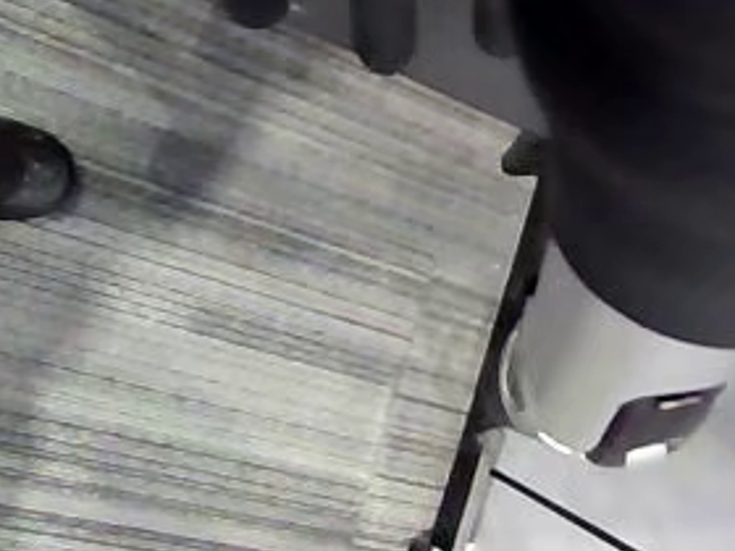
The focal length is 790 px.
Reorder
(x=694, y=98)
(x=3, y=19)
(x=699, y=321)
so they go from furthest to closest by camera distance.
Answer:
1. (x=3, y=19)
2. (x=699, y=321)
3. (x=694, y=98)

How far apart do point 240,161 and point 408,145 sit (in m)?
0.15

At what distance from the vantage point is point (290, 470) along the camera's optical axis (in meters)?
0.71

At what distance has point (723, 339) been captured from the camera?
92 mm

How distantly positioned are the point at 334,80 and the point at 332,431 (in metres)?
0.30

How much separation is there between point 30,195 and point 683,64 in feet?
1.98

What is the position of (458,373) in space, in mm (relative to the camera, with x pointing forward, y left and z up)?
(741, -86, -89)

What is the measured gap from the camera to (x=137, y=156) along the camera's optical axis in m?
0.64

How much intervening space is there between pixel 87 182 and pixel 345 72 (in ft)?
0.73

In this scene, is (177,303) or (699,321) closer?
(699,321)

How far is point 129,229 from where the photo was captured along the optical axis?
643 mm

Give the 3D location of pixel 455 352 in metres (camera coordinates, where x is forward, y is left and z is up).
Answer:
(0.739, -0.083, -0.070)

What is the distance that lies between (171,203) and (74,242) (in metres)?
0.07

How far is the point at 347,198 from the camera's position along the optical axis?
69.3 cm

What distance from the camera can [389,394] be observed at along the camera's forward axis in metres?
0.73

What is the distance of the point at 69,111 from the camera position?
617 mm

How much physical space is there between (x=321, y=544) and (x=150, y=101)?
15.67 inches

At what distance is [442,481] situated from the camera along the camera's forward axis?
0.75 metres

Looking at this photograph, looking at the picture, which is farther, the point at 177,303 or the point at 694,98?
the point at 177,303

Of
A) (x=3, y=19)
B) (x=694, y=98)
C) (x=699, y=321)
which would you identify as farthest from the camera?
(x=3, y=19)

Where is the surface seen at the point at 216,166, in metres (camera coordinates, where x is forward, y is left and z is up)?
(0.657, 0.120, 0.090)

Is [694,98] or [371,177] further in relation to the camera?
[371,177]

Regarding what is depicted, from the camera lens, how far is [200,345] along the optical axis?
0.67 m
